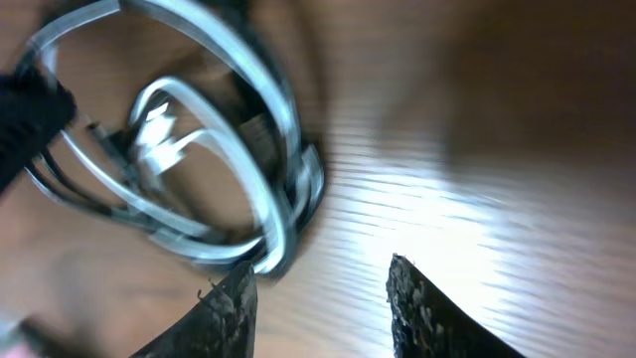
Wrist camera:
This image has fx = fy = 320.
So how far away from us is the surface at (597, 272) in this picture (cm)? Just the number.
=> 10.2
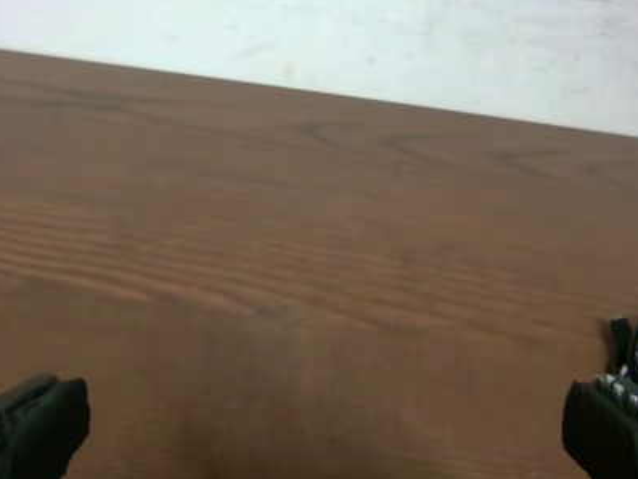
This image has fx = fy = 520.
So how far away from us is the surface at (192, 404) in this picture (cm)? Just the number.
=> 26.3
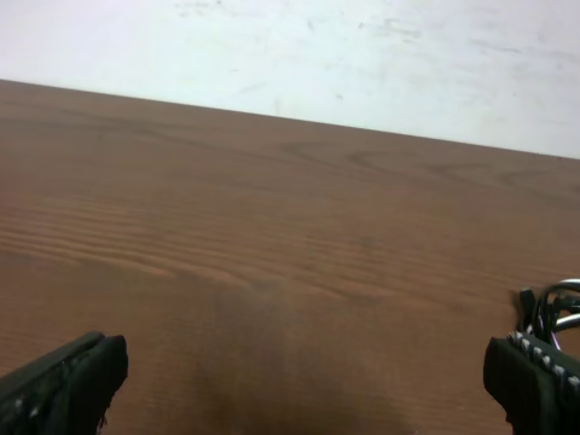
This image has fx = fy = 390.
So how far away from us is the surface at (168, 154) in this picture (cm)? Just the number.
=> 47.1
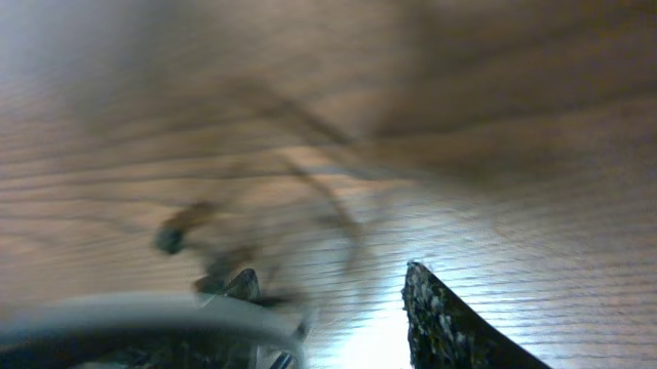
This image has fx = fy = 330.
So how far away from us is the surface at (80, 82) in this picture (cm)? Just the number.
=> 23.7
